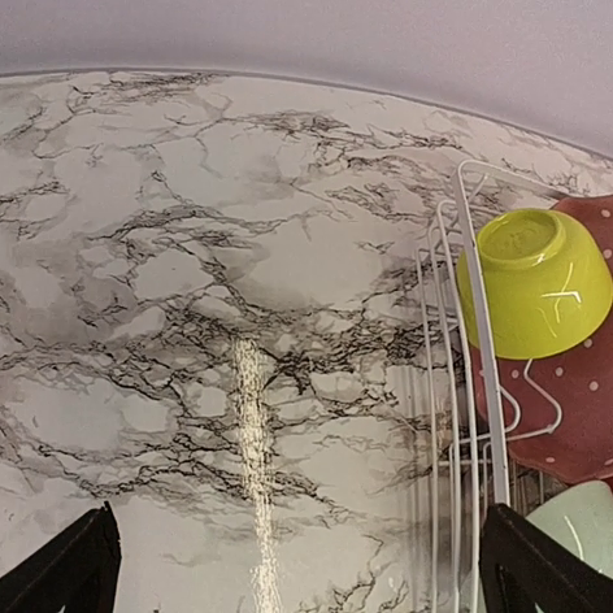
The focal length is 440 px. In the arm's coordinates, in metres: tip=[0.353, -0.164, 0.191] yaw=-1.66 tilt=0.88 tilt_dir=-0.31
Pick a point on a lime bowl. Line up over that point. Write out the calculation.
Lime bowl: at (550, 287)
Spot straight below the gripper: (227, 509)
Error right in the image ≈ 0.159 m
Error up in the image ≈ 0.109 m
Image right, in the arm's axes = (cos(yaw), sin(yaw)) = (cos(-1.66), sin(-1.66)) = (-0.089, -0.996)
Image up, in the arm's axes = (-sin(yaw), cos(yaw)) = (0.996, -0.089)
Move = error right × image right + error up × image up = 0.159 × (-0.089, -0.996) + 0.109 × (0.996, -0.089) = (0.094, -0.168) m
Target = tip + move = (0.353, -0.164) + (0.094, -0.168) = (0.447, -0.332) m
Length of the move = √(0.094² + (-0.168)²) = 0.193 m
Lined up before moving (within 0.02 m)? 0.193 ≥ 0.02, so no
